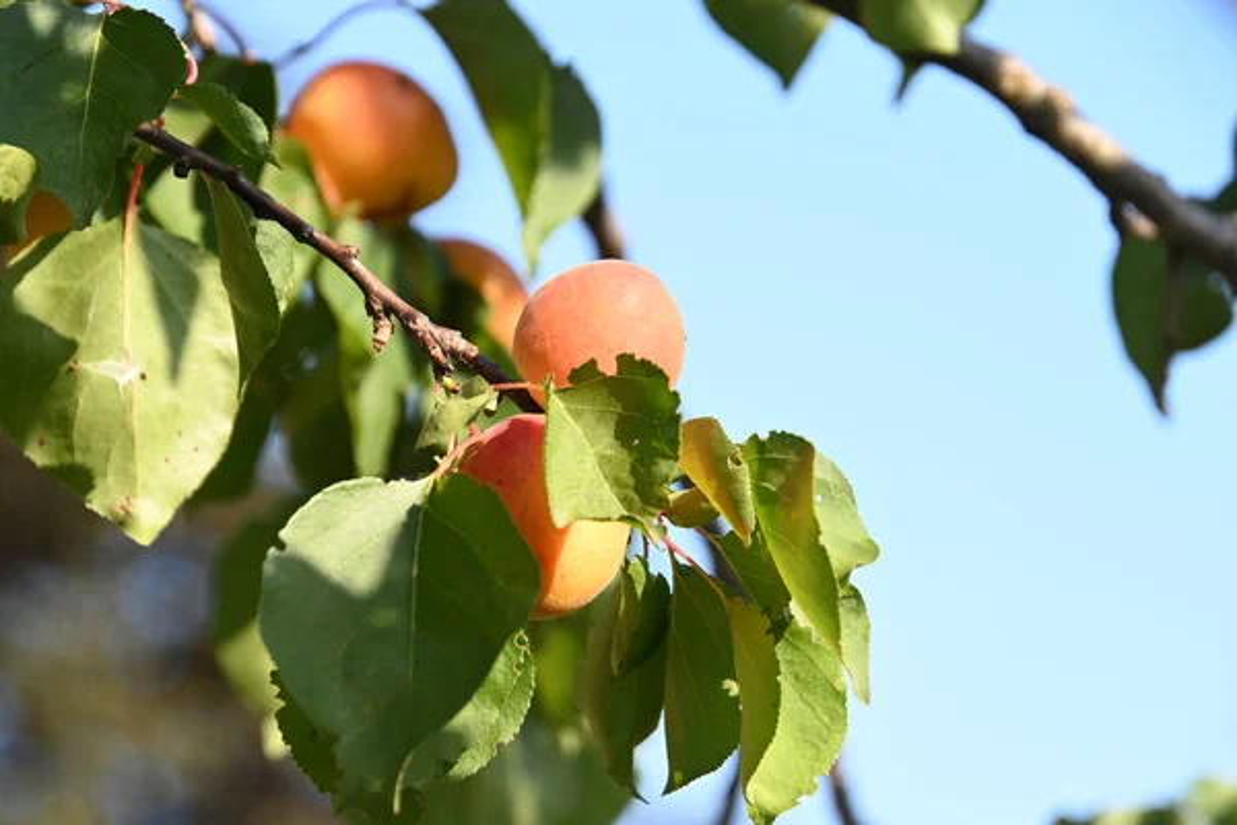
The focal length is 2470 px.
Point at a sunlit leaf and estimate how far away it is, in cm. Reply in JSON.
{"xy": [699, 681], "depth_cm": 57.3}
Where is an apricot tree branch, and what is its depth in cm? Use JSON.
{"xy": [345, 260], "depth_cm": 56.7}
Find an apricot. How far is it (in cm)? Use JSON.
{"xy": [530, 514], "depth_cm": 54.8}
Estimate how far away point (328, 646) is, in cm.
49.7
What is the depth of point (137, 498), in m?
0.606
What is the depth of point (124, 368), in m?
0.610
